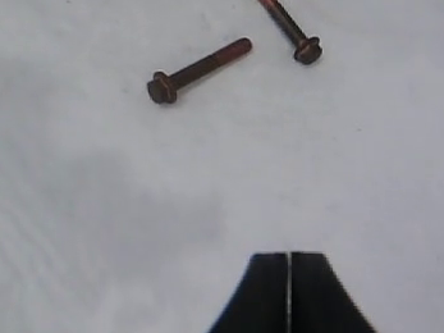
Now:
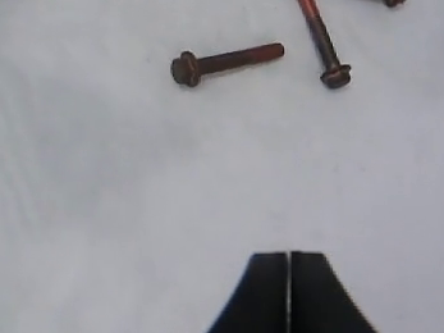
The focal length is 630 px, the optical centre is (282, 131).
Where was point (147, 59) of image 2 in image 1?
[124, 90]
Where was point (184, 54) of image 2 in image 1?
[156, 75]
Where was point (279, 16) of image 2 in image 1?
[238, 11]
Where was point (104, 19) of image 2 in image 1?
[74, 66]
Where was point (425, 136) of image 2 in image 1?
[412, 82]
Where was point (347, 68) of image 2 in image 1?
[315, 40]
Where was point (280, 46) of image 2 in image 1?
[246, 40]
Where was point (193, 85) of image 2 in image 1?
[172, 101]
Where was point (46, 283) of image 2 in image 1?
[87, 319]
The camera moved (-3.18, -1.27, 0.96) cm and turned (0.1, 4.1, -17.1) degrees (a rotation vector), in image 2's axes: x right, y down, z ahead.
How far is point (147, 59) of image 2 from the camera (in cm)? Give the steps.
In image 1: (124, 90)
Lens distortion: small
Corrected for the turn = (124, 90) rotated by (-0.1, -4.1, 17.1) degrees = (95, 38)
Parallax in x = 95 - 147 = -52 px
Pixels from centre = 95 - 282 = -187 px
Depth = (focal length × move right - pixels from centre × move ahead) / parallax = (630 × (-3.18) - (-187) × 0.96) / (-52) = (-2003.4 - (-179.52)) / (-52) = -1823.88 / (-52) = 35.1 cm
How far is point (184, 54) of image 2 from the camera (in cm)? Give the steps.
In image 1: (156, 75)
Lens distortion: small
Corrected for the turn = (156, 75) rotated by (-0.1, -4.1, 17.1) degrees = (131, 33)
Parallax in x = 131 - 184 = -53 px
Pixels from centre = 131 - 282 = -151 px
Depth = (focal length × move right - pixels from centre × move ahead) / parallax = (630 × (-3.18) - (-151) × 0.96) / (-53) = (-2003.4 - (-144.96)) / (-53) = -1858.44 / (-53) = 35.1 cm
